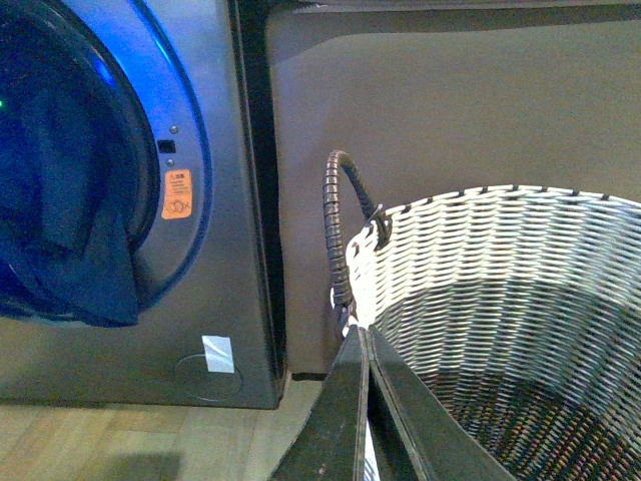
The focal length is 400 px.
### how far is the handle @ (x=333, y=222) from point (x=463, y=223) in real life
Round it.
It comes to 27 cm.

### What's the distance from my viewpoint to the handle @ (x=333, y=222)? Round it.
About 24 cm.

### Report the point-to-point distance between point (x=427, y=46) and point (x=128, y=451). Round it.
71 cm

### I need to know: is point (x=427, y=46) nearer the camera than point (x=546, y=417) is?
Yes.

